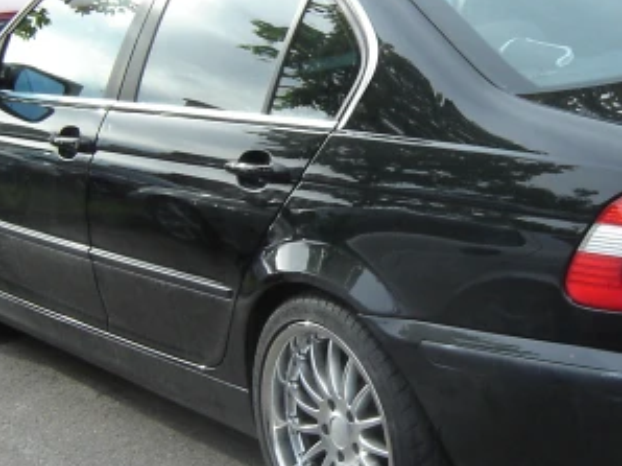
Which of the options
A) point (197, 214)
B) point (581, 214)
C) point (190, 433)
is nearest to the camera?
point (581, 214)

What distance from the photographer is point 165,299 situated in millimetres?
4643

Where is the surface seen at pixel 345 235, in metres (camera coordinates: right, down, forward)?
(0.08, 0.00, 3.92)

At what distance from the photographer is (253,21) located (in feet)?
14.8

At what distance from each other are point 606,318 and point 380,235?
657 millimetres

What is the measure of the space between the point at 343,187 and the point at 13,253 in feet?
6.06

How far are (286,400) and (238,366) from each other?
0.72 ft

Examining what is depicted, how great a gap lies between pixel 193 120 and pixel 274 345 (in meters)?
0.71

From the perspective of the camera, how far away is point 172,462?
4979 millimetres

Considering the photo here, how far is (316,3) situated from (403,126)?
58 centimetres

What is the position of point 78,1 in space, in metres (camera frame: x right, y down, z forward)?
(-0.75, -0.75, 5.42)

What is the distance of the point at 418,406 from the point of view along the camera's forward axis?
3.79m

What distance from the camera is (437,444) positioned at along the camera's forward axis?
3801mm

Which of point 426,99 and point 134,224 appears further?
point 134,224

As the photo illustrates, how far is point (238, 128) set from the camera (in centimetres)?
436

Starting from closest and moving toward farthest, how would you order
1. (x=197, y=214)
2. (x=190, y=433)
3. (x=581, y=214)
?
(x=581, y=214), (x=197, y=214), (x=190, y=433)

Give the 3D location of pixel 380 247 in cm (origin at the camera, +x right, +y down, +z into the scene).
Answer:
(16, 3, 383)

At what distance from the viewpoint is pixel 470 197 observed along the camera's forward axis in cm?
363

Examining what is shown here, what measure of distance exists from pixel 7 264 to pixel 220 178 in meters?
1.43

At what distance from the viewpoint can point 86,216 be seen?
4959 mm

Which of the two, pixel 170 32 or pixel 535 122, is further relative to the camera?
pixel 170 32

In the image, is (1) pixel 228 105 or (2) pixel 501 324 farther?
(1) pixel 228 105

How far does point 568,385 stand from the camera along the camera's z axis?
11.2 feet
